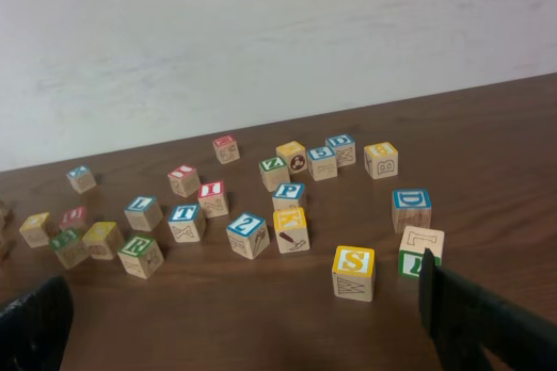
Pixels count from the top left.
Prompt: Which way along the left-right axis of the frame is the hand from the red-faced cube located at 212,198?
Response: right

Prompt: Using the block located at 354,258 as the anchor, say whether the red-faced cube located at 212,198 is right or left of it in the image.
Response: left

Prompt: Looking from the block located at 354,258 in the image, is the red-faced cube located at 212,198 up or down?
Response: up

